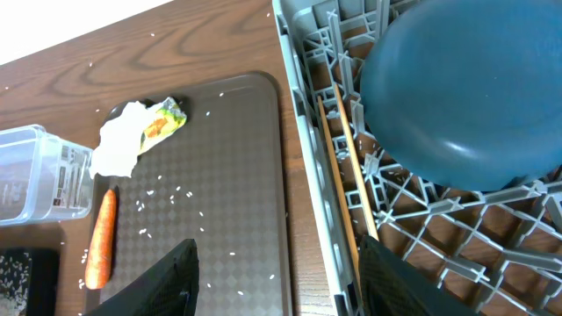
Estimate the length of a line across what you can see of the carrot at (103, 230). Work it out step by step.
Actual size: about 13.6 cm
Endpoints: (95, 289), (109, 189)
Apparent size = sqrt((109 - 95)^2 + (289 - 189)^2) = 101 px
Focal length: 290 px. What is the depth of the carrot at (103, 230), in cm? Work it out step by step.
Distance from the camera = focal length * actual size / apparent size = 290 * 13.6 / 101 = 39.0 cm
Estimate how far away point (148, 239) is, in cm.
40.0
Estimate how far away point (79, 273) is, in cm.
42.5
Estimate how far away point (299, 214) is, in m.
0.350
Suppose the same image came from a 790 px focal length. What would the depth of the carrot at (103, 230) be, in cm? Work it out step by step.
Distance from the camera = focal length * actual size / apparent size = 790 * 13.6 / 101 = 106.4 cm
